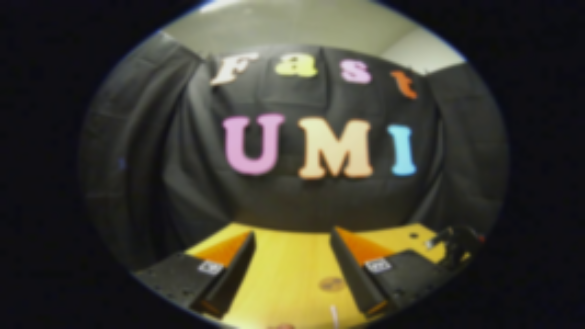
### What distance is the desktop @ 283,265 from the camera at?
414 mm

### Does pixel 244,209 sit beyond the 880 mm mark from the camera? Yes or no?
no

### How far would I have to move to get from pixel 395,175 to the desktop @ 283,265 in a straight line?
669 mm

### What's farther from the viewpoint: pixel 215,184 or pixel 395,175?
pixel 215,184

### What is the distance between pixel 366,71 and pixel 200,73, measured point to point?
1121 mm

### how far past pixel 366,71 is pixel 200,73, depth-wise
97 mm

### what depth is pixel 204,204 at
703 mm

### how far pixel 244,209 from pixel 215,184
224 mm

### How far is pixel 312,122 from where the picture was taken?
631 mm

